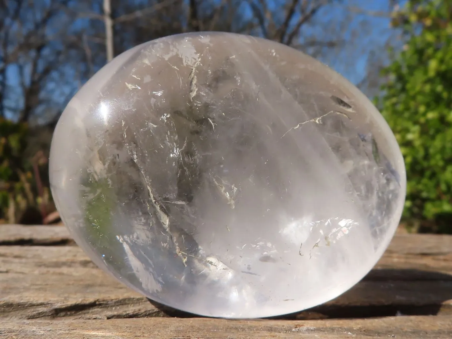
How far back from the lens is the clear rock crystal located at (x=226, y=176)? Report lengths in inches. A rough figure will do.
Maybe 3in.
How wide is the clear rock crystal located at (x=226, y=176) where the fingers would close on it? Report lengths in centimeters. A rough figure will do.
It measures about 7cm.
